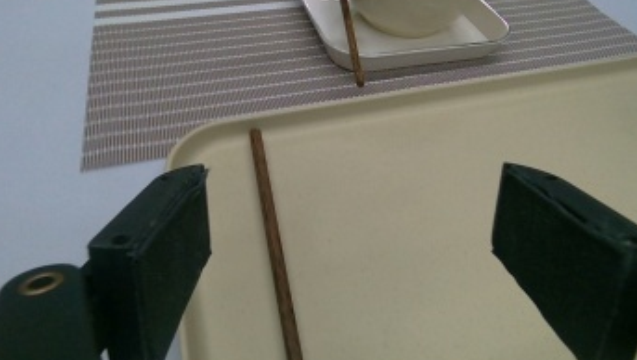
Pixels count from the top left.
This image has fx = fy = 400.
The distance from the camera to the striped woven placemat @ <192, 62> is 283 millimetres.
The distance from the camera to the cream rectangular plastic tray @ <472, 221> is 210 millimetres.
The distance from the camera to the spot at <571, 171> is 238 millimetres.
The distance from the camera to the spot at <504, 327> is 177 millimetres.
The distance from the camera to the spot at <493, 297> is 185 millimetres.
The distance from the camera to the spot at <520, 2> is 377 millimetres.
